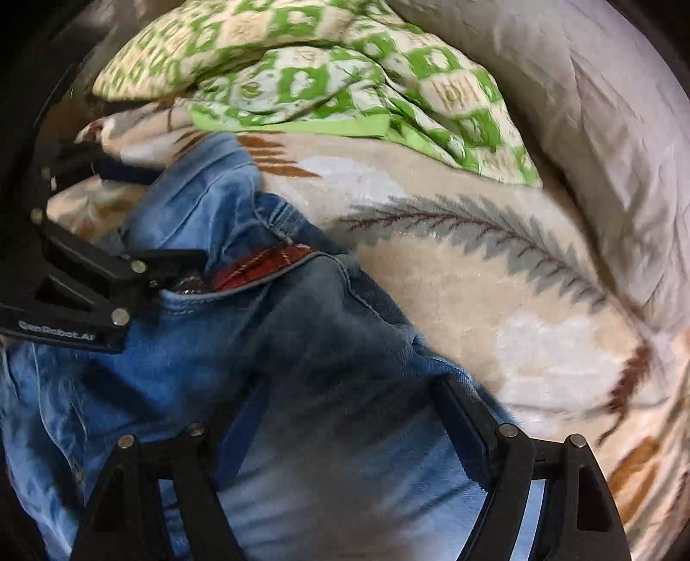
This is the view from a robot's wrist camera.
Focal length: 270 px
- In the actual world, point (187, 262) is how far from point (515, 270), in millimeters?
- It's about 188 millimeters.
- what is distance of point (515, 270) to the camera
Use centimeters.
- Somewhere near 14.6 centimeters.
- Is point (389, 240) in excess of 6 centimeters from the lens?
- yes
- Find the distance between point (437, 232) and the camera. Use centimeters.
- 15.2 centimeters, roughly.
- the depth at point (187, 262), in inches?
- Depth: 4.3 inches.
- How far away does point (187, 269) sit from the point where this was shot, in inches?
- It's about 4.4 inches away.
